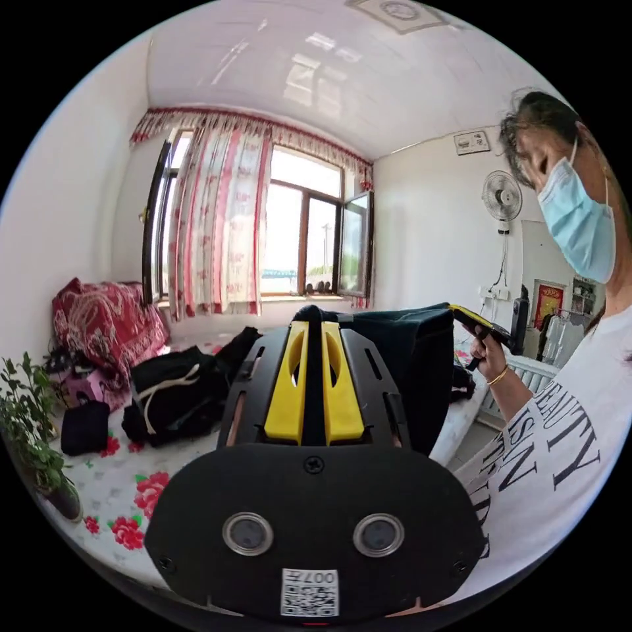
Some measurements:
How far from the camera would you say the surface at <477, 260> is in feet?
4
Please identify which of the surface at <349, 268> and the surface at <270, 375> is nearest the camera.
surface at <270, 375>
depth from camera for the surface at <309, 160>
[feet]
7
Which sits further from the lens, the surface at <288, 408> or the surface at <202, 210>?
surface at <202, 210>
